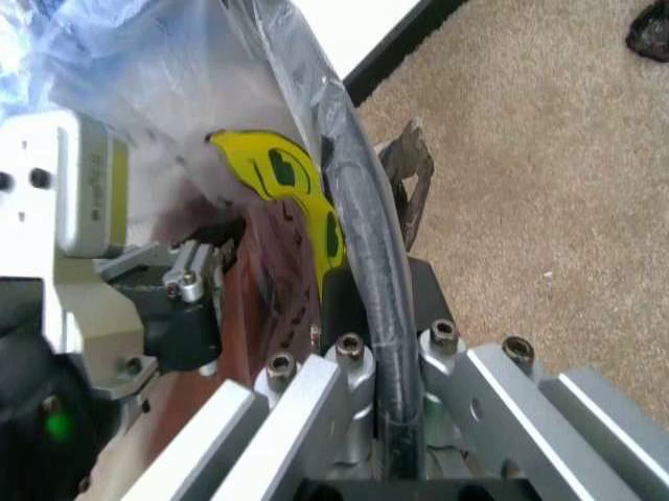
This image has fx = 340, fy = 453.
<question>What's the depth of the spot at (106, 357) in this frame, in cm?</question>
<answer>Close to 11.6 cm.</answer>
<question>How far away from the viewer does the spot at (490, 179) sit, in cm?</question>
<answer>Estimated at 42.0 cm.</answer>
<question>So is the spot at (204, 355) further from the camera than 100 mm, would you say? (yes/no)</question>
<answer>Yes.</answer>
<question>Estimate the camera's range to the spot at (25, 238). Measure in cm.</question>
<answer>11.3 cm from the camera.</answer>
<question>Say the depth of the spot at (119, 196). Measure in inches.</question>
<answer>Roughly 5.2 in from the viewpoint.</answer>
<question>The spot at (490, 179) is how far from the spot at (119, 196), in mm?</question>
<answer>It comes to 407 mm.</answer>
